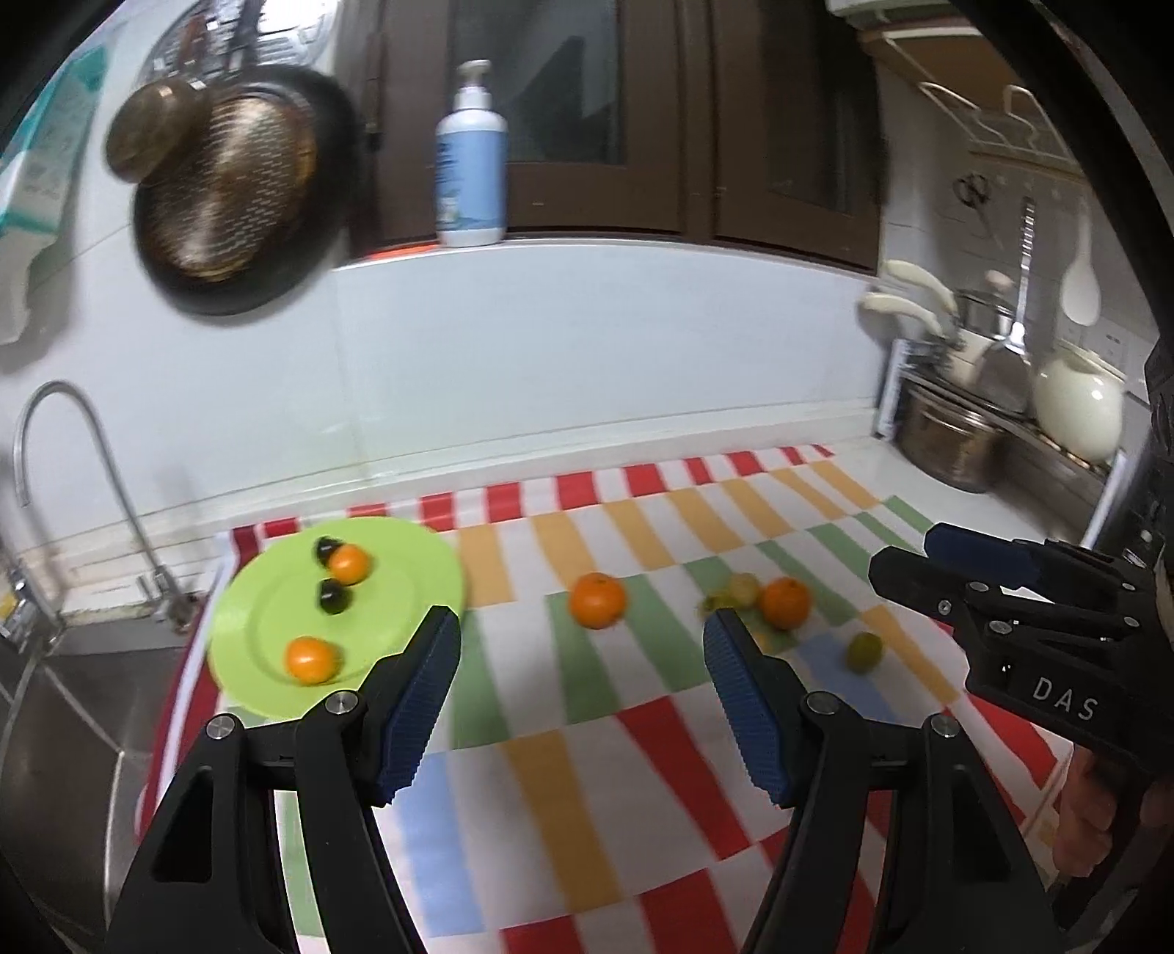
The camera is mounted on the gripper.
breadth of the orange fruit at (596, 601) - 3.9 cm
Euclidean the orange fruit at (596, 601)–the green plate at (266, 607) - 27.4 cm
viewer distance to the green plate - 30.2 cm
